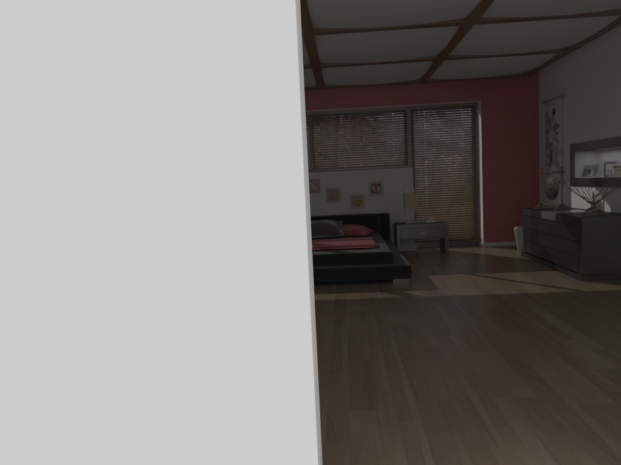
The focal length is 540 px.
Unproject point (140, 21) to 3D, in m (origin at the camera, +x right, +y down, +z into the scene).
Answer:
(-0.48, -0.59, 1.51)

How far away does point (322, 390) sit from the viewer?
276 cm

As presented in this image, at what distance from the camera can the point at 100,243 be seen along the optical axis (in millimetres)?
1575

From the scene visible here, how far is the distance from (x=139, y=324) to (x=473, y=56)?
17.8 ft

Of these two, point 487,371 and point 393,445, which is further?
point 487,371

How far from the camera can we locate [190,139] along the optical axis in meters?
1.53

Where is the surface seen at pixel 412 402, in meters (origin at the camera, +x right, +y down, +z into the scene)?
(0.49, 0.81, 2.55)

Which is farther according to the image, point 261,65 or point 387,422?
point 387,422

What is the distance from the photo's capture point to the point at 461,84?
301 inches

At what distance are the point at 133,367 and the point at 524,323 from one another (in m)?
3.01

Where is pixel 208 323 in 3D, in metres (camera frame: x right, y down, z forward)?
(-0.30, 0.27, 1.58)

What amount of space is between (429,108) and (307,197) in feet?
22.1

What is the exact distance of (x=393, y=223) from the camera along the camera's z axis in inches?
307

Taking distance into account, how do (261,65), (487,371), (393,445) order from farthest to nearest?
1. (487,371)
2. (393,445)
3. (261,65)

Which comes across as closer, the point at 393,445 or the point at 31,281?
the point at 31,281

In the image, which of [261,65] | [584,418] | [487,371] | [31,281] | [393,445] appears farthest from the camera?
[487,371]

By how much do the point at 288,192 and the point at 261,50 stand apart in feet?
1.31

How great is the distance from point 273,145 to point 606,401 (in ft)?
6.63

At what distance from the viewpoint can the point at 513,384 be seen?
8.88 feet

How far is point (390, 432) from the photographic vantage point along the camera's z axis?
2.27 meters

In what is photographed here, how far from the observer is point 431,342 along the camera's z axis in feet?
11.4

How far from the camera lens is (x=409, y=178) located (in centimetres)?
771

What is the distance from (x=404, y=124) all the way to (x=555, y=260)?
315 centimetres
